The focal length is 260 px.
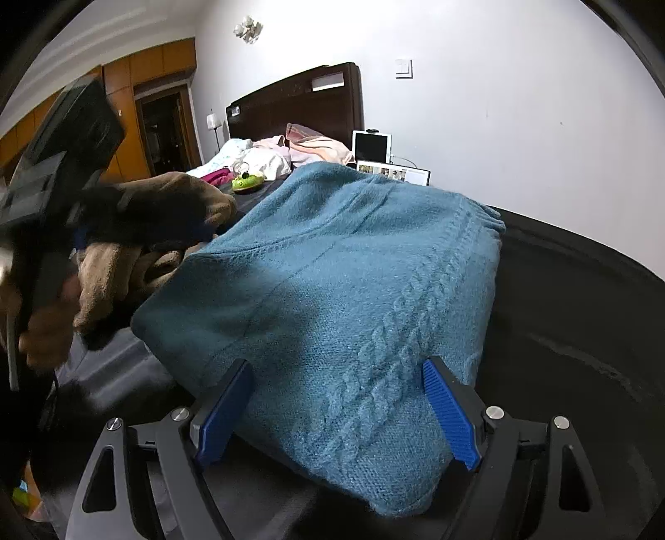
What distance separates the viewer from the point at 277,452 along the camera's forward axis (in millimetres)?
87

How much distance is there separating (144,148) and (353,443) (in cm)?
377.2

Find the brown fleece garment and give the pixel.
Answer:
(109, 276)

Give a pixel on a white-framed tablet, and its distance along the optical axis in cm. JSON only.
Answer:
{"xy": [371, 147], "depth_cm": 88.6}

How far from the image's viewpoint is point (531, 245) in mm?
269

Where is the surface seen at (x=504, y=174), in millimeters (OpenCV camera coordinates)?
(594, -411, 687)

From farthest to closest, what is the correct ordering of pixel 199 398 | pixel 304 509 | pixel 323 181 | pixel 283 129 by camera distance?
pixel 283 129
pixel 323 181
pixel 304 509
pixel 199 398

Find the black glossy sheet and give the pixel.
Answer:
[582,316]

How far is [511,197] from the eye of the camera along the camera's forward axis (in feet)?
2.327

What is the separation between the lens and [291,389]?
4.05 inches

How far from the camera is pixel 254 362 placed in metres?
0.117

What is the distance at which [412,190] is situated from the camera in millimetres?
231

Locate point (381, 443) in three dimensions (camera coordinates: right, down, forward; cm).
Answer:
(1.7, 5.6, 8.2)

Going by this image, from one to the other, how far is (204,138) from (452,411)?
12.678 ft

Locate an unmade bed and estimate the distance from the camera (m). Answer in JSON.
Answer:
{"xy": [257, 156], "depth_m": 1.294}

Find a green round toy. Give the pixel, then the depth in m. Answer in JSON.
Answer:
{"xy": [247, 182], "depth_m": 0.498}

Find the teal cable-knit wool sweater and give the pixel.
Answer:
(332, 299)

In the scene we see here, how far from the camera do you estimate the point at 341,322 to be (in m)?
0.123

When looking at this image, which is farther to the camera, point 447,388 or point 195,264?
point 195,264

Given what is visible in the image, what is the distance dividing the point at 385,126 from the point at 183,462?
1228 millimetres

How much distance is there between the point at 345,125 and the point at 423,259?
121.6 centimetres

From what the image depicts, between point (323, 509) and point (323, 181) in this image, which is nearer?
point (323, 509)

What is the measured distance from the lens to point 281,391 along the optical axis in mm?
103
